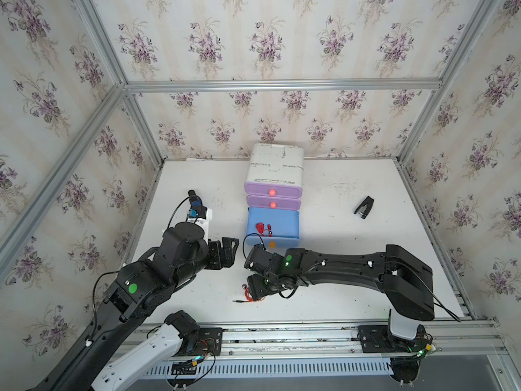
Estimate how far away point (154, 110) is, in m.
1.060
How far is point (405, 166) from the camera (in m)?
1.271
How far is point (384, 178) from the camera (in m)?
1.187
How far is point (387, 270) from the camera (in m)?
0.475
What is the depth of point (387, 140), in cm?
120.1
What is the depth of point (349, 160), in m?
1.249
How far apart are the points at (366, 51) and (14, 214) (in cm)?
110.8
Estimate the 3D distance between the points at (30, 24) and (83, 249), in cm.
60.6
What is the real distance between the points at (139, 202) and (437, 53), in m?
1.291
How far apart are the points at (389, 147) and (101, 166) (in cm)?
121.6
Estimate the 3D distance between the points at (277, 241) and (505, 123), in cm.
78.6
